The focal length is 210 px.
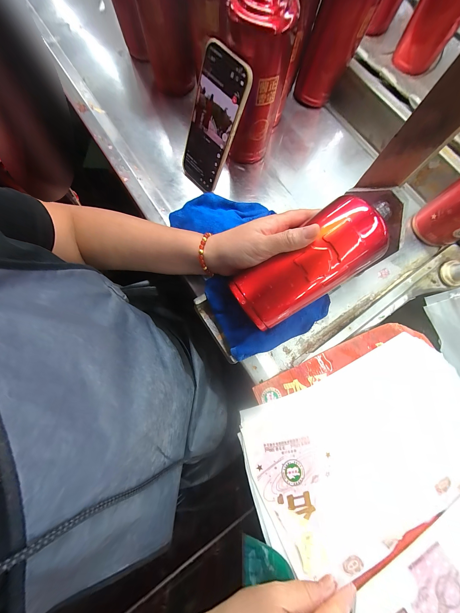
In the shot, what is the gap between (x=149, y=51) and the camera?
0.353m

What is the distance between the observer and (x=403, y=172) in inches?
8.72

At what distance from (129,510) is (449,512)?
1.222ft

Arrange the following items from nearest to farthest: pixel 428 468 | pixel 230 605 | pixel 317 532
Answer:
pixel 230 605, pixel 317 532, pixel 428 468

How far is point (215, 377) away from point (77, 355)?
0.251 meters

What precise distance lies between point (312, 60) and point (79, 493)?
2.182 ft

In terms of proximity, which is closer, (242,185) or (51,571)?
(51,571)

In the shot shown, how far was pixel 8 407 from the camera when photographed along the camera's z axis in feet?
0.431

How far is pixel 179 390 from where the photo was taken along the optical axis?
0.267m

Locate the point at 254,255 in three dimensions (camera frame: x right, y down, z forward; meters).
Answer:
(0.027, -0.057, 0.236)

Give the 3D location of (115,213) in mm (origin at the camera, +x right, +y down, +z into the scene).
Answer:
(-163, -133, 306)

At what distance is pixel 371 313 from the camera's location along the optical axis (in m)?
0.329

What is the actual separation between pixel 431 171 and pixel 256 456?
534mm

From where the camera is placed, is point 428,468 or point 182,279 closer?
point 428,468

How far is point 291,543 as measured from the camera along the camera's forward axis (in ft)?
0.792

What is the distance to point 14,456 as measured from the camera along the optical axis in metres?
0.126

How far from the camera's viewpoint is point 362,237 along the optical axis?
21.7 cm

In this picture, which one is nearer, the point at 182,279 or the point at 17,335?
the point at 17,335

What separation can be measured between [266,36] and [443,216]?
328 millimetres

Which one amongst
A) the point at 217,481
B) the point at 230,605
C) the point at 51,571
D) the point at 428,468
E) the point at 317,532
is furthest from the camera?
the point at 217,481

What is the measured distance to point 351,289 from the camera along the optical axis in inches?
13.56

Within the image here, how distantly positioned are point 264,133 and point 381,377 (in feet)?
1.350

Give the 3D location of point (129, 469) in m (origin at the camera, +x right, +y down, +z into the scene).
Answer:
(-0.087, 0.141, 0.185)
